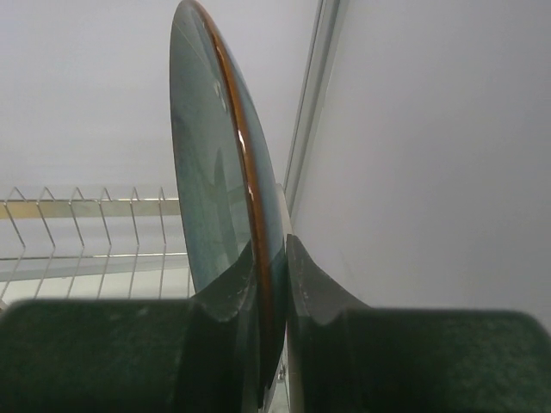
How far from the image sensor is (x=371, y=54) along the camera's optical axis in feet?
1.24

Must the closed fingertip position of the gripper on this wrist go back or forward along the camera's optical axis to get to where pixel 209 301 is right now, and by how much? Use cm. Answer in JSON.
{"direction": "back", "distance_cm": 6.8}

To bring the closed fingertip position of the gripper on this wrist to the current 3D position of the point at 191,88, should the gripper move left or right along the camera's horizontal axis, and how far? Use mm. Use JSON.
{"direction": "left", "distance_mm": 50}

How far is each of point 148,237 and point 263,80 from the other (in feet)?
1.29

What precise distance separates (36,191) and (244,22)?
0.45m

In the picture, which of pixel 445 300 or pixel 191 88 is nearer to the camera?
pixel 191 88

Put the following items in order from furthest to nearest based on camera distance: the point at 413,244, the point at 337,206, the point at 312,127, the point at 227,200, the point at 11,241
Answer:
the point at 11,241, the point at 312,127, the point at 337,206, the point at 413,244, the point at 227,200

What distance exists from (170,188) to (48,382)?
2.009 ft

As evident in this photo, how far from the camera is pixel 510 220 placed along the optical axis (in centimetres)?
22.4

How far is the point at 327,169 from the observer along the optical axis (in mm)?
510

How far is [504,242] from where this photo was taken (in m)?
0.23

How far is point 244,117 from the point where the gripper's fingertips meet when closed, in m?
0.06

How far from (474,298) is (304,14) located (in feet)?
1.33

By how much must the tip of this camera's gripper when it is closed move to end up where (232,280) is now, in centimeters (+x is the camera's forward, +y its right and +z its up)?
(-5.3, -1.1, -0.3)

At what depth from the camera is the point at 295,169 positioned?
61.3 centimetres

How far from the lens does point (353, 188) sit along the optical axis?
43.2cm

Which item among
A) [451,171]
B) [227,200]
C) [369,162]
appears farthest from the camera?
[369,162]

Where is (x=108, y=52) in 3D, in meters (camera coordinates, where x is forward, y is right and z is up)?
(0.444, -0.225, 0.211)

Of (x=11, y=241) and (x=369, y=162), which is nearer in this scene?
(x=369, y=162)

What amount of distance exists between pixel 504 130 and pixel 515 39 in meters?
0.06

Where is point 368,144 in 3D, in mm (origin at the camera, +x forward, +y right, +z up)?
(394, 109, 79)

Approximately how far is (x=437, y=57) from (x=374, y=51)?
0.352ft

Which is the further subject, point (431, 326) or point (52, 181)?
point (52, 181)

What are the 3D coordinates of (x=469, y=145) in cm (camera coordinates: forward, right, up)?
(25.5, 14.8, 5.0)

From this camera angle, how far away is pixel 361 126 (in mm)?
408

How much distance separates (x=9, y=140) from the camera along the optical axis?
0.50m

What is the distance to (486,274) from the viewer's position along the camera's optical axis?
241mm
